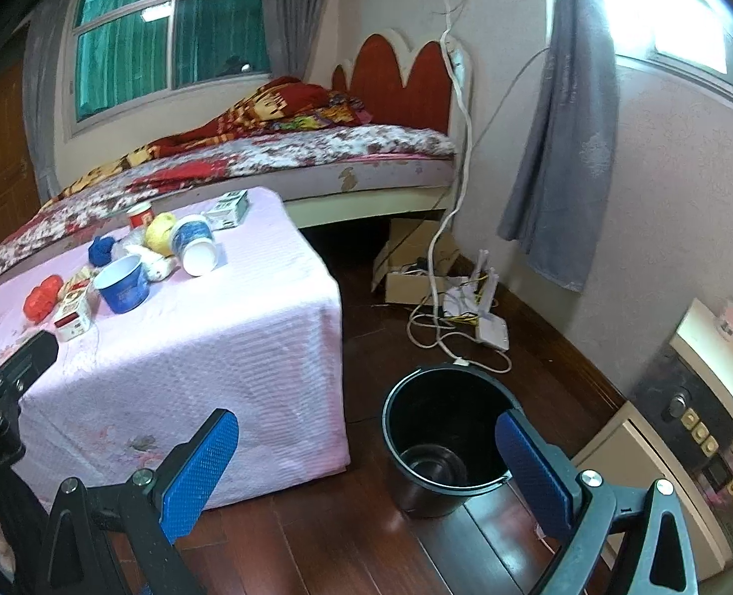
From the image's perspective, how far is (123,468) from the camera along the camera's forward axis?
0.33 m

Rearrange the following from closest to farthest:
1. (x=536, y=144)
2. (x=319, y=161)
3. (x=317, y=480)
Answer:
(x=317, y=480)
(x=536, y=144)
(x=319, y=161)

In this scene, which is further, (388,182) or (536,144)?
(388,182)

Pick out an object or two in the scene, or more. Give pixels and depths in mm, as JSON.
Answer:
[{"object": "grey curtain", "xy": [558, 168], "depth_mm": 571}, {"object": "black bucket", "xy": [443, 428], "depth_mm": 597}, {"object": "white router", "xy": [488, 328], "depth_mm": 911}, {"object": "cardboard box", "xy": [413, 273], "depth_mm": 1115}]

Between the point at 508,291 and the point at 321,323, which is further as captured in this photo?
the point at 508,291

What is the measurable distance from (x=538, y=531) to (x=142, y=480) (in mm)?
721

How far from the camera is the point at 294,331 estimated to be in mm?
356

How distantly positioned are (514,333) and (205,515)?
104.7 centimetres

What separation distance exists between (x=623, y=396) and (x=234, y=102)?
2.59m

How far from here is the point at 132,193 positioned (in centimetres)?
63.6

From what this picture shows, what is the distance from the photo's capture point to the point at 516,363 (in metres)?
0.85

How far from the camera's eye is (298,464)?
49.2cm

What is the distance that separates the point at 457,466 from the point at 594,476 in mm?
627

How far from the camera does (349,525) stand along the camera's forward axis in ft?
1.57

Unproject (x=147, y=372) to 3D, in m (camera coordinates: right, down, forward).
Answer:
(-0.260, 0.083, 0.287)

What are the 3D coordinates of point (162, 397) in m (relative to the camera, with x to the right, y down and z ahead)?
(-0.259, 0.121, 0.311)

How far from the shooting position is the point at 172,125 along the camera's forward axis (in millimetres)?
1559

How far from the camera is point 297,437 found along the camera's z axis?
0.46 m
